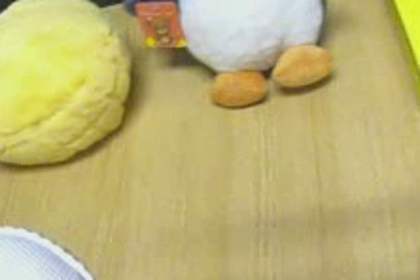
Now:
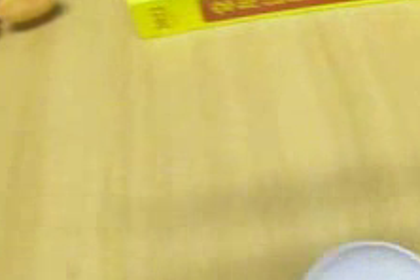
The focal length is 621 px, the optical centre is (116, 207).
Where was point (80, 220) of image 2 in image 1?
out of view
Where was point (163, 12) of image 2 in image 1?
out of view
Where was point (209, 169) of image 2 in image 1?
out of view
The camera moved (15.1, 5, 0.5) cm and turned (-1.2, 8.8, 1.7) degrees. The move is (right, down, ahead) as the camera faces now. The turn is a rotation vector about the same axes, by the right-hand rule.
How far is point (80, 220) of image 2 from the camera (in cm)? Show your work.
Match in image 1: out of view, so can't triangulate
Depth ≈ 38.8 cm
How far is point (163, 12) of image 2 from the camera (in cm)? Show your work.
Match in image 1: out of view, so can't triangulate
Depth ≈ 43.9 cm
